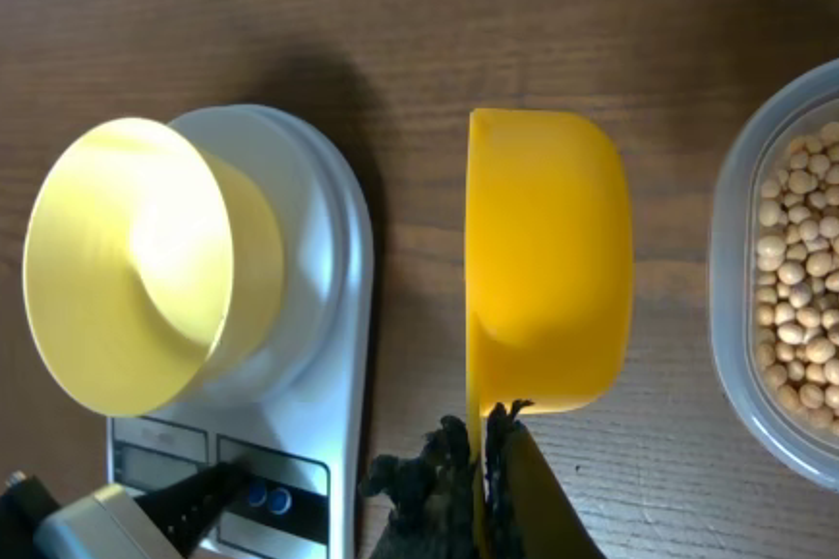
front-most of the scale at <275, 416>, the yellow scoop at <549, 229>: the yellow scoop
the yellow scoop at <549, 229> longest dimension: 2.0 inches
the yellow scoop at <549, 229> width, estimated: 1.1 inches
